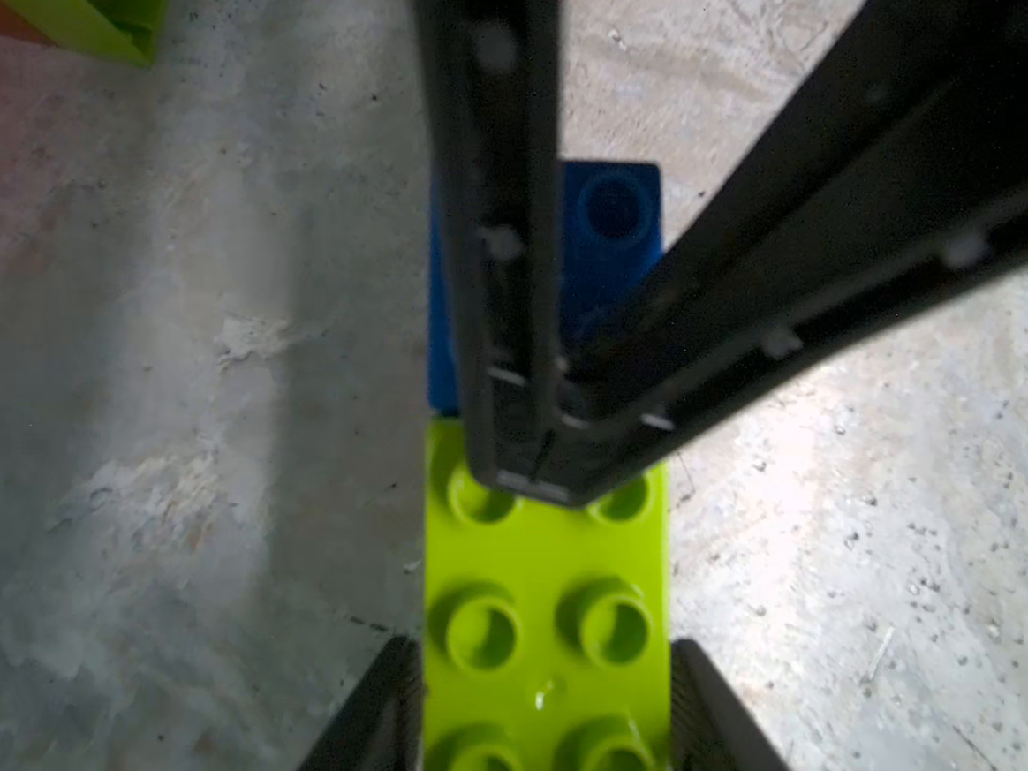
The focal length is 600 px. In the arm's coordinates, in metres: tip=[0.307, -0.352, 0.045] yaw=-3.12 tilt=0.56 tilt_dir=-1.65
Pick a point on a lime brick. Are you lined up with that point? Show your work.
Lime brick: pixel (548, 688)
Spot straight below the gripper: (541, 655)
Offset right in the image ~ -0.001 m
Offset up in the image ~ 0.004 m
Image right, in the arm's axes = (cos(yaw), sin(yaw)) = (cos(-3.12), sin(-3.12)) = (-1.000, -0.022)
Image up, in the arm's axes = (-sin(yaw), cos(yaw)) = (0.022, -1.000)
Move = offset right * image right + offset up * image up = -0.001 * (-1.000, -0.022) + 0.004 * (0.022, -1.000) = (0.001, -0.004) m
New position = tip + move = (0.307, -0.352) + (0.001, -0.004) = (0.308, -0.356) m
Length of the move = sqrt(0.001**2 + (-0.004)**2) = 0.004 m
Lined up (within 0.02 m)? 0.004 < 0.02, so yes
